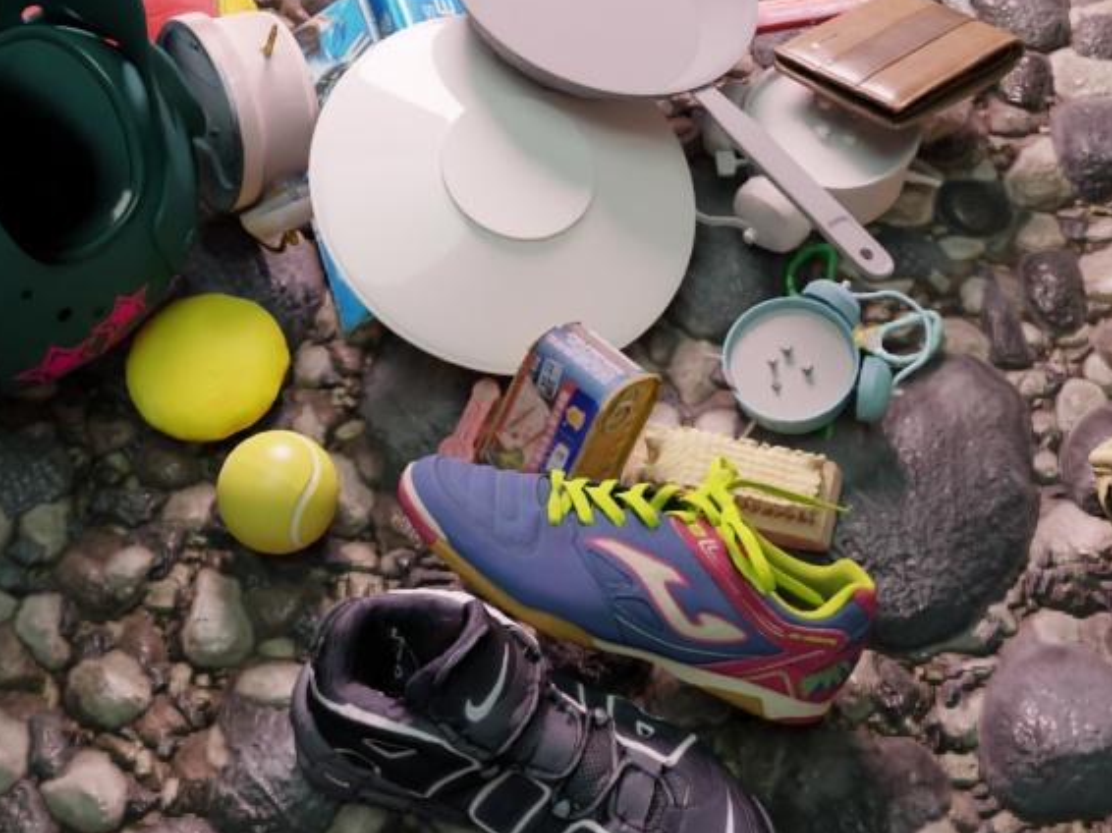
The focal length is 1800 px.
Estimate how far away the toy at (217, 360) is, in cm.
103.7
